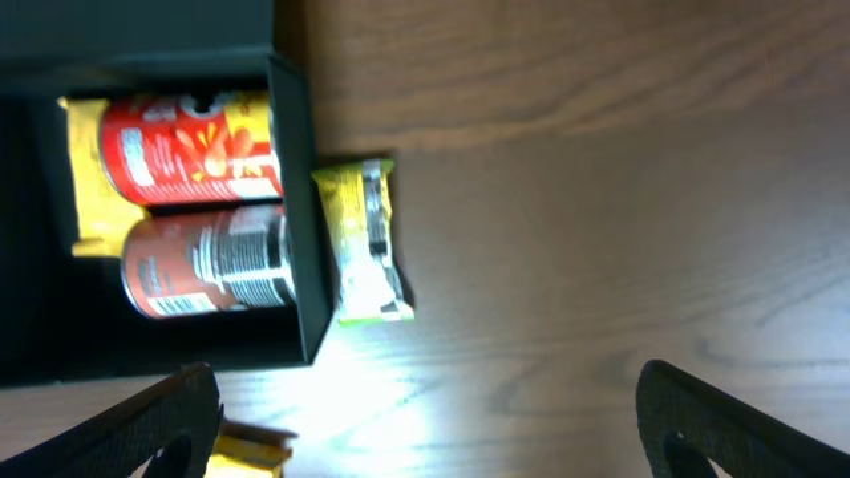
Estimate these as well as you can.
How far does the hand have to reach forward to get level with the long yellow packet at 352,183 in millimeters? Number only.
215
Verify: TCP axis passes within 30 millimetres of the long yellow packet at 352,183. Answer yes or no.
No
